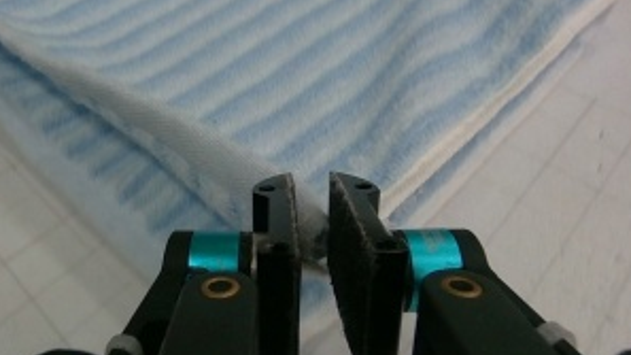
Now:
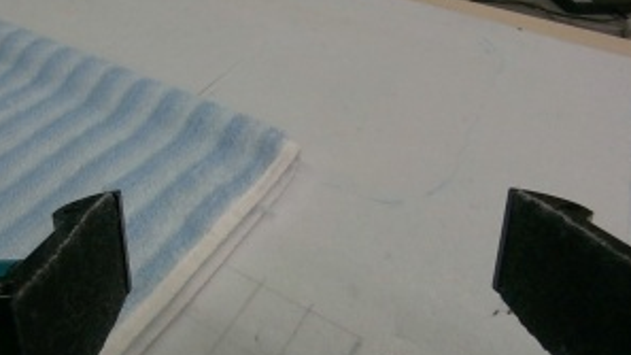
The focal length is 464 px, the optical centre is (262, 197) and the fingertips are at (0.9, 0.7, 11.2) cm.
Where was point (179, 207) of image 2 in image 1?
[511, 31]
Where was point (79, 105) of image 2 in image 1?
out of view
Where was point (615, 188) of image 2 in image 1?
out of view
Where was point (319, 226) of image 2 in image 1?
out of view
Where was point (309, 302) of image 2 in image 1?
out of view
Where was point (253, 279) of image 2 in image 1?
[587, 96]
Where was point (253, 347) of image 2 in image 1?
[601, 140]
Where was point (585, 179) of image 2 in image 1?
out of view
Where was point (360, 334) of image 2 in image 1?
out of view
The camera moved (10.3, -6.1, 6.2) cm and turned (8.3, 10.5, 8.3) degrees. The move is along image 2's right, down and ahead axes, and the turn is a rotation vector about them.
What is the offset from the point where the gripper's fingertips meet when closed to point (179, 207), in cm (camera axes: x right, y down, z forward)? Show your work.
Match in image 1: (511, 31)
Lens distortion: small
With the camera's turn undone = (511, 31) rotated by (-8.3, -10.5, -8.3) degrees = (384, 88)
Disparity in x = 384 - 179 = 205 px
Pixels from centre = 384 - 262 = 122 px
Depth = (focal length * move right - pixels from centre * move ahead) / disparity = (464 * 10.3 - 122 * 6.2) / 205 = (4779.2 - 756.4) / 205 = 4022.8 / 205 = 19.6 cm
Right of the camera = (x - centre x) * depth / focal length = (179 - 262) * 19.6 / 464 = -3.5 cm
Down from the camera = (y - centre y) * depth / focal length = (207 - 197) * 19.6 / 464 = 0.4 cm
Offset = (right, down, depth) - fingertips = (-3.5, 0.4, 19.6) - (0.9, 0.7, 11.2) = (-4.4, -0.3, 8.4) cm
Between the fingers? no
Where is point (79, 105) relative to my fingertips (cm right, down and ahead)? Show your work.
Match in image 1: out of view, so can't triangulate
Depth by eye ≈ 24.1 cm
Right of the camera = (x - centre x) * depth / focal length = (79 - 262) * 24.1 / 464 = -9.5 cm
Down from the camera = (y - centre y) * depth / focal length = (105 - 197) * 24.1 / 464 = -4.8 cm
Offset = (right, down, depth) - fingertips = (-9.5, -4.8, 24.1) - (0.9, 0.7, 11.2) = (-10.4, -5.5, 12.9) cm
Between the fingers? no
